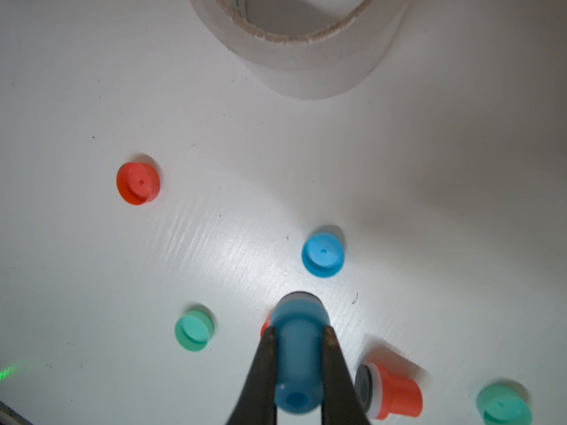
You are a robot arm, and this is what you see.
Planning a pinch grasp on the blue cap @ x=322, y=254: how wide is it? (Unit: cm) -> 2.6
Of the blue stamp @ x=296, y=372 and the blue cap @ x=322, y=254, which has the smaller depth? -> blue stamp
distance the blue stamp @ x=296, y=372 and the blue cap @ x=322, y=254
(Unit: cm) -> 8.1
